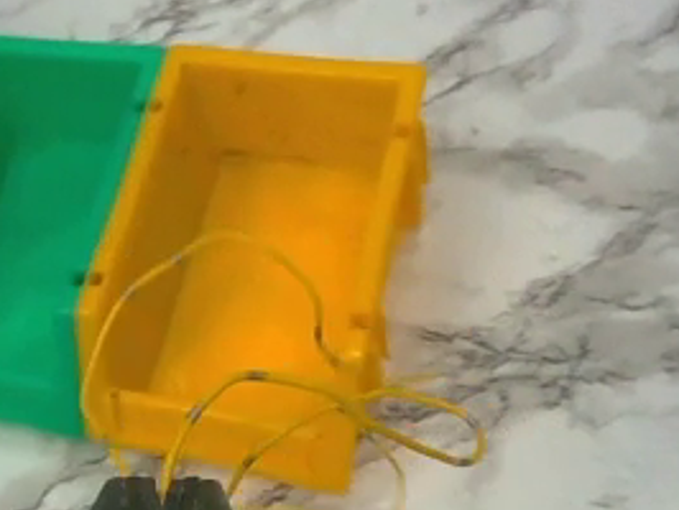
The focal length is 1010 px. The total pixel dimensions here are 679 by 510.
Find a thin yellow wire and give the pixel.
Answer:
[266,381]

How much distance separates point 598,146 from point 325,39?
157mm

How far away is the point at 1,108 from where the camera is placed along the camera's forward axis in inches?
20.54

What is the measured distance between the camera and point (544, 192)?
49.9 cm

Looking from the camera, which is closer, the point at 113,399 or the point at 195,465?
the point at 113,399

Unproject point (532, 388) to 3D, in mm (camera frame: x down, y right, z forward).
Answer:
(60, 84, 452)

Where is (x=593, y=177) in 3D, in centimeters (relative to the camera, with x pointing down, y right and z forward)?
(-3.5, 11.8, 50.1)

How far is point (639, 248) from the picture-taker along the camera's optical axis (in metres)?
0.48

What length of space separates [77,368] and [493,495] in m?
0.19

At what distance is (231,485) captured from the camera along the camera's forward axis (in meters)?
0.44

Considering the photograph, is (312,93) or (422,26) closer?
(312,93)

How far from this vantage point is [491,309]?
473mm

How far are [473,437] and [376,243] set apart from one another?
101 mm

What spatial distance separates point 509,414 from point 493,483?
3.2 cm

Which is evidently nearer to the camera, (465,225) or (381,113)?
(381,113)

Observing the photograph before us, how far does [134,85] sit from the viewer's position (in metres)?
0.49

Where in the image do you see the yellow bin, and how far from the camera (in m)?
(266, 189), 0.516 m

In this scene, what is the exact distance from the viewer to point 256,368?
1.540 feet

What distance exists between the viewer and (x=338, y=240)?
49.7 centimetres
